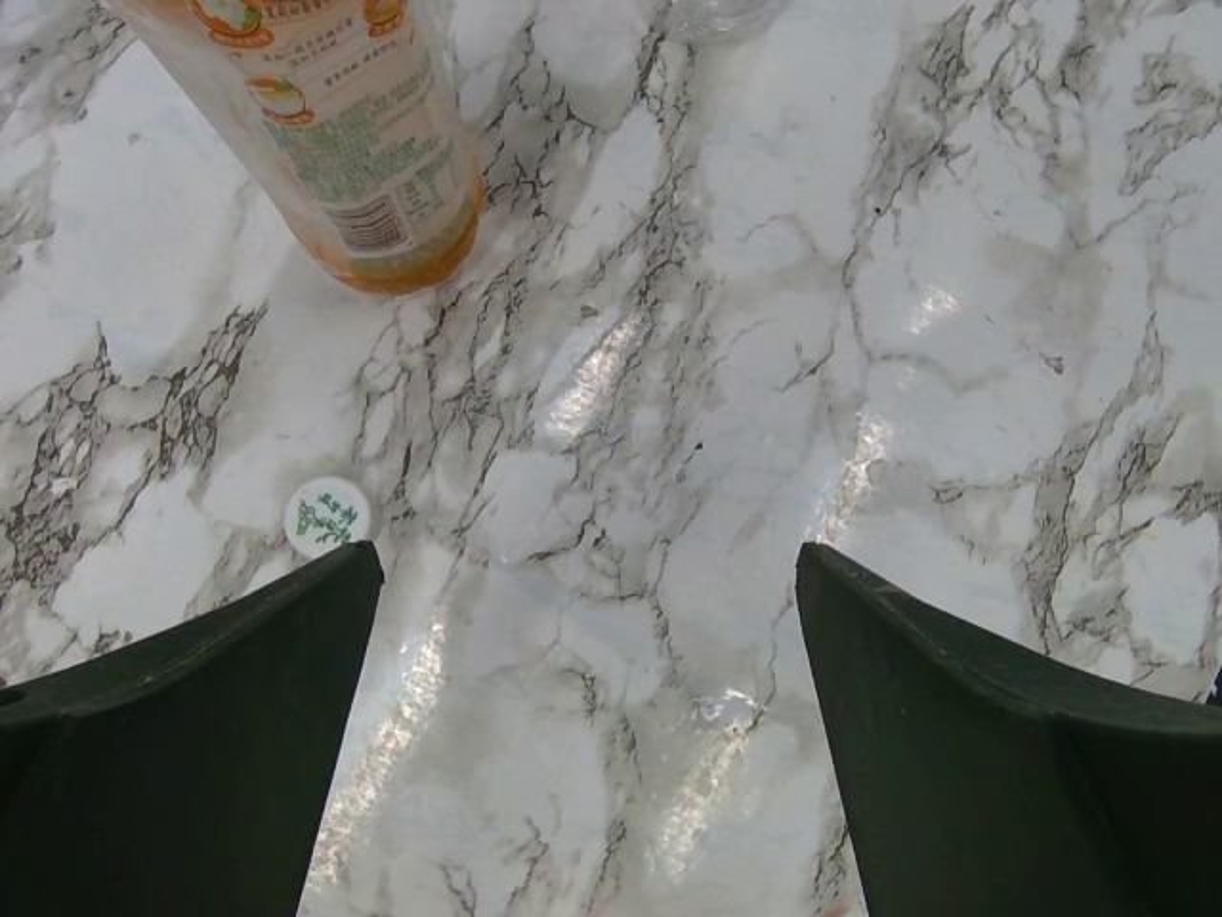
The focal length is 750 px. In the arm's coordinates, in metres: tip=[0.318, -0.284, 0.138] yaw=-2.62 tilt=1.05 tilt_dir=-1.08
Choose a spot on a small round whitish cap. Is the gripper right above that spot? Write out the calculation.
Small round whitish cap: pixel (329, 514)
Where the gripper would land: (579, 578)
Gap right in the image ≈ -0.085 m
Gap up in the image ≈ 0.020 m
Image right, in the arm's axes = (cos(yaw), sin(yaw)) = (cos(-2.62), sin(-2.62)) = (-0.867, -0.498)
Image up, in the arm's axes = (-sin(yaw), cos(yaw)) = (0.498, -0.867)
Move = gap right × image right + gap up × image up = -0.085 × (-0.867, -0.498) + 0.020 × (0.498, -0.867) = (0.084, 0.025) m
Target = tip + move = (0.318, -0.284) + (0.084, 0.025) = (0.402, -0.259) m
Distance to move = √(0.084² + 0.025²) = 0.088 m
Lined up (within 0.02 m)? 0.088 ≥ 0.02, so no
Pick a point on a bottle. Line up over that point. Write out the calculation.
Bottle: pixel (329, 94)
Where the gripper would land: (579, 578)
Gap right in the image ≈ -0.055 m
Gap up in the image ≈ 0.097 m
Image right, in the arm's axes = (cos(yaw), sin(yaw)) = (cos(-2.62), sin(-2.62)) = (-0.867, -0.498)
Image up, in the arm's axes = (-sin(yaw), cos(yaw)) = (0.498, -0.867)
Move = gap right × image right + gap up × image up = -0.055 × (-0.867, -0.498) + 0.097 × (0.498, -0.867) = (0.096, -0.057) m
Target = tip + move = (0.318, -0.284) + (0.096, -0.057) = (0.414, -0.341) m
Distance to move = √(0.096² + (-0.057)²) = 0.112 m
Already lined up (within 0.02 m)? 0.112 ≥ 0.02, so no
